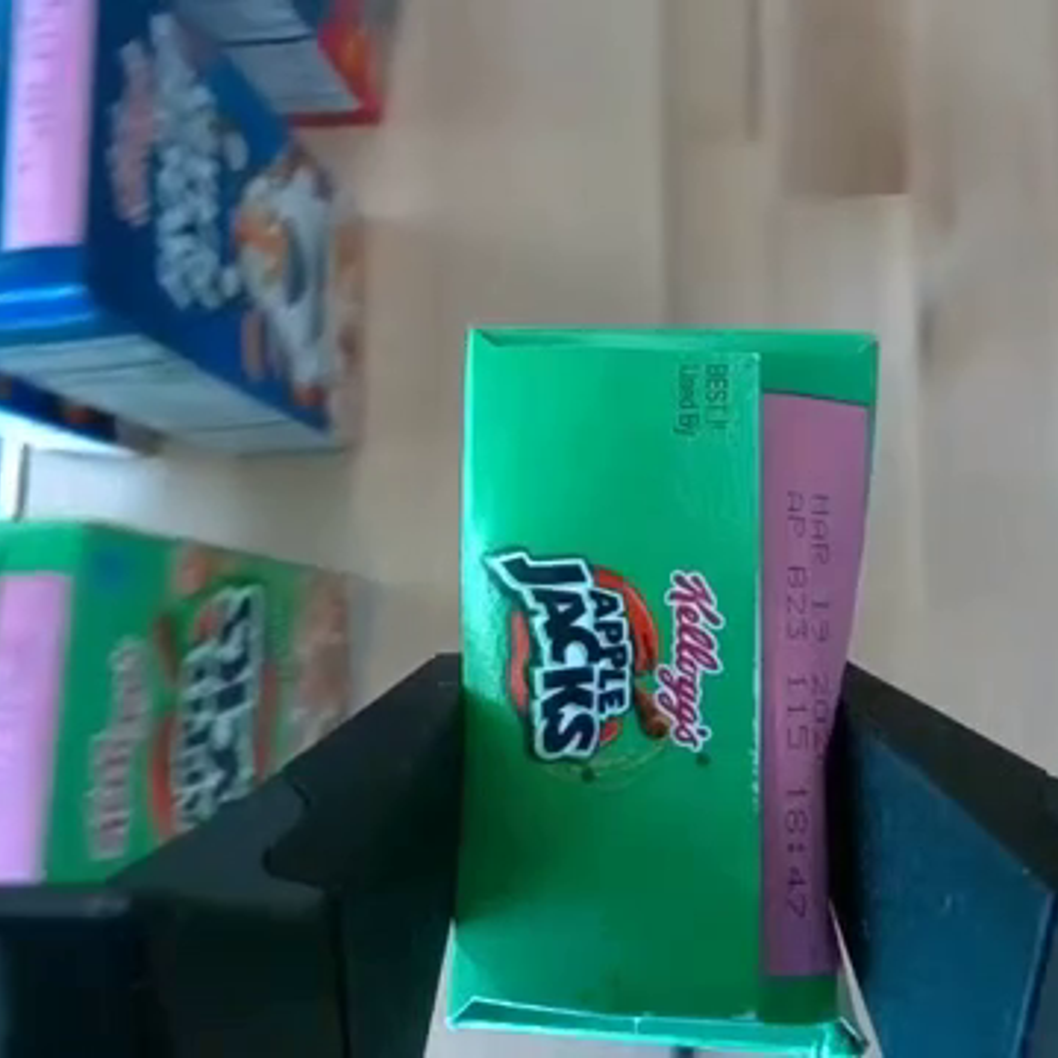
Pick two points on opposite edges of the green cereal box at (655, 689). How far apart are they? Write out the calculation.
True span ≈ 3.5 cm
Opposite edges: (466, 684), (833, 694)
Span in pixels = √((833 − 466)² + (694 − 684)²) = 367 px
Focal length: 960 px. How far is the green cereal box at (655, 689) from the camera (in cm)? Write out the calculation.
Distance = focal length × true span / span in pixels = 960 × 3.5 / 367 = 9.2 cm
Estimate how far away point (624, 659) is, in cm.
8.9
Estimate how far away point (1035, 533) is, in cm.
27.2
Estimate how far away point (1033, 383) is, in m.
0.278
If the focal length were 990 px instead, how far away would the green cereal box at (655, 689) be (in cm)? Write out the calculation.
Distance = focal length × true span / span in pixels = 990 × 3.5 / 367 = 9.4 cm
